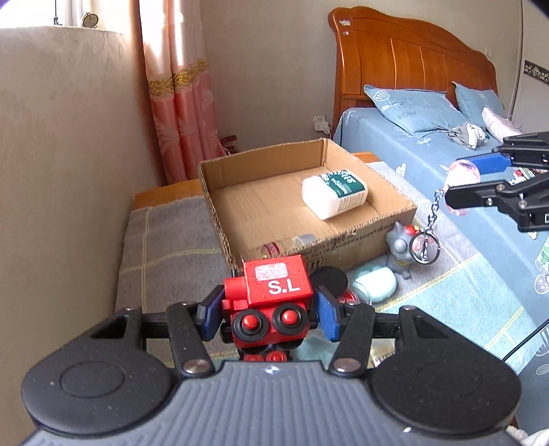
What is the distance between the camera and the spot at pixel (140, 62)? Tell me briefly. -> Roughly 564 mm from the viewpoint.
How far is the spot at pixel (197, 196) from where the picture was taken? Tell me briefly. -> That's 456 mm.
What's the distance to the spot at pixel (299, 199) from the camera position? Tell me briefly. -> Its depth is about 424 mm.
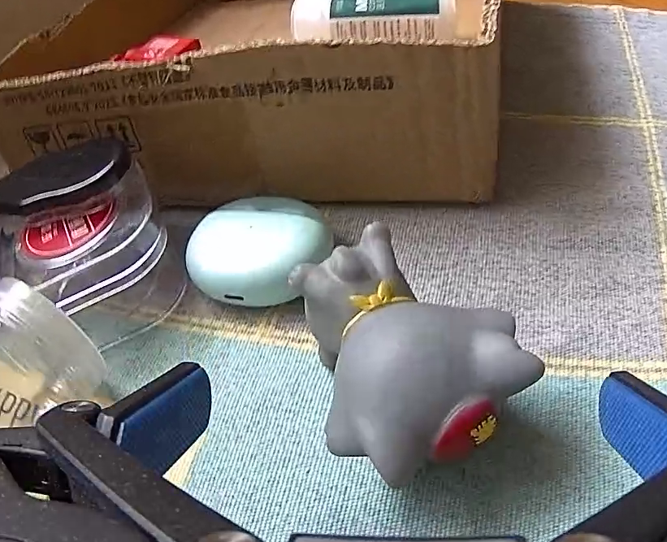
What is the distance between the camera and the spot at pixel (15, 538)? Tell me briefly. -> Roughly 57 mm from the viewpoint.
How far is the spot at pixel (423, 235) from where the picture was taken? Tell me briefly. -> That's 249 mm.
What's the distance to the spot at pixel (379, 189) from the camera position? Tell me briefly. -> Its depth is about 254 mm.
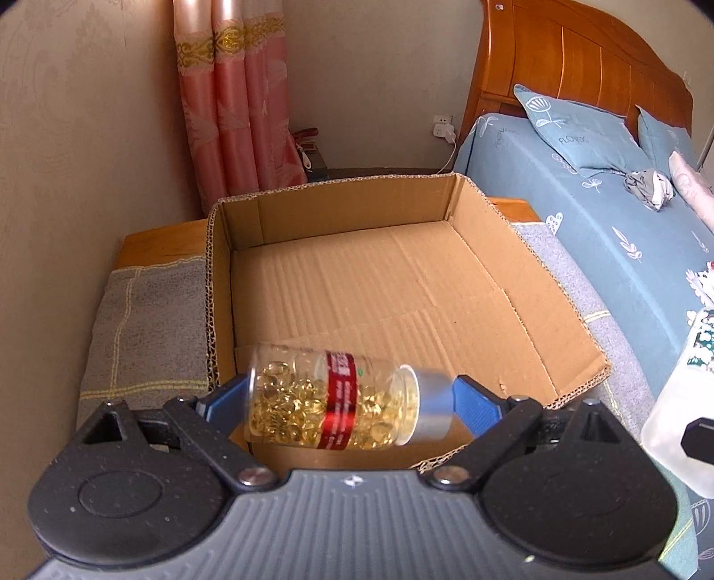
What is the distance between the camera and the spot at pixel (296, 90)? Tell me briefly. -> Roughly 1058 mm from the viewpoint.
How far is the spot at pixel (489, 436) from where the picture was taken? Tell me briefly. -> That's 74 mm.
What's the distance to the spot at pixel (276, 288) from the camera position? Tell me briefly. -> Its depth is about 287 mm.
